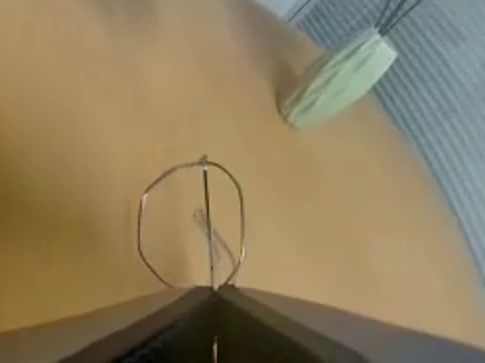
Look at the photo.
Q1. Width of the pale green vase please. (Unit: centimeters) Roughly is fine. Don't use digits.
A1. Five centimetres

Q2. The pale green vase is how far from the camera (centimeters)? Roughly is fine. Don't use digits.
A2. Twenty-five centimetres

